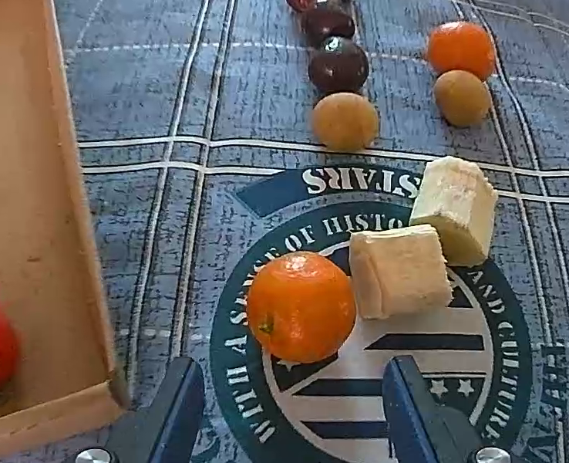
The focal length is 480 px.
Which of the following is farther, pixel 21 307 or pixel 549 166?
pixel 549 166

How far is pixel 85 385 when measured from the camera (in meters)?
0.142

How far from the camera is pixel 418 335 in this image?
0.532ft

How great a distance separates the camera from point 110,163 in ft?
0.635

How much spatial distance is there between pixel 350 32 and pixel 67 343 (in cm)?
19.5

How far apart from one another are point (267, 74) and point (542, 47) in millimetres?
185

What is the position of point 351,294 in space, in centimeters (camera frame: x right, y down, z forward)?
(2.0, 1.9, 14.4)

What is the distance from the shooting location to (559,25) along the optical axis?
0.282 m

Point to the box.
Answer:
(69, 172)

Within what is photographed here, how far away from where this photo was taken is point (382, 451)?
0.139 metres

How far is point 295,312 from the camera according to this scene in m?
0.137

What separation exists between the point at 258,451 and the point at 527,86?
0.234m

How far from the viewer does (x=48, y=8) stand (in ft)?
0.646

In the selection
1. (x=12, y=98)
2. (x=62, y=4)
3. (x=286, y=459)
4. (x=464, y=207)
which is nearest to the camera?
(x=286, y=459)

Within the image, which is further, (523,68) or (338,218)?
(523,68)

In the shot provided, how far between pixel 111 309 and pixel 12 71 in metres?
0.152

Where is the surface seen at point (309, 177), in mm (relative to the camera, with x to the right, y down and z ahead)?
(10, -22, 195)

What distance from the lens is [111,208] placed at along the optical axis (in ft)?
0.596
